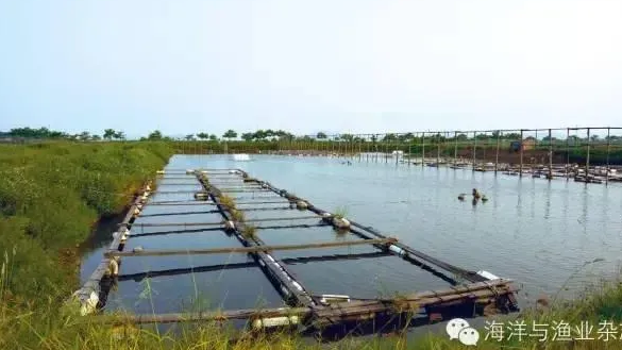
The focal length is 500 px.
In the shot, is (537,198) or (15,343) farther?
(537,198)

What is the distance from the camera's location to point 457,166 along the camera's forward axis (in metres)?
29.5

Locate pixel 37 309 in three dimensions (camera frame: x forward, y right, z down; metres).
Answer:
(3.44, -1.86, 0.91)

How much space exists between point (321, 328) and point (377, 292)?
171cm

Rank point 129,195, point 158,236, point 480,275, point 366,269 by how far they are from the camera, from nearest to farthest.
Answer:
point 480,275 → point 366,269 → point 158,236 → point 129,195

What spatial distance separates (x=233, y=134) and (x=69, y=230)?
232ft

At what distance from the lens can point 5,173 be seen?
23.8 ft

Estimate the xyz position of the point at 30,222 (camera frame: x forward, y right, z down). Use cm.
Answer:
(673, -373, 64)

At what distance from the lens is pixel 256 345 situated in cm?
268

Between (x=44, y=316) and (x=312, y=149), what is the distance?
176ft

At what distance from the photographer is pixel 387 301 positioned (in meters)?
4.69

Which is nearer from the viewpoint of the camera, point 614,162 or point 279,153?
point 614,162

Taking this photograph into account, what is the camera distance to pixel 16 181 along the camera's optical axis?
7.19 meters

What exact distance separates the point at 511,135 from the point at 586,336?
50934mm

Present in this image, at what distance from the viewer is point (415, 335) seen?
4704 mm

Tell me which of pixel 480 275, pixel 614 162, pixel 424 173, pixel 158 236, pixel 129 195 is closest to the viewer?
pixel 480 275

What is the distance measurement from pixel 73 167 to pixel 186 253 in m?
5.97

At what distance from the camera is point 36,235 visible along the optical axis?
6.79 m

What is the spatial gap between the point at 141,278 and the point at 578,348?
18.0ft

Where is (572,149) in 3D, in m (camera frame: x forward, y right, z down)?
(35.09, 18.60, -1.81)

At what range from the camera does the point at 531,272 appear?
685 cm

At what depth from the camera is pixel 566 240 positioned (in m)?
8.97

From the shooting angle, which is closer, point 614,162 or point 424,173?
point 424,173
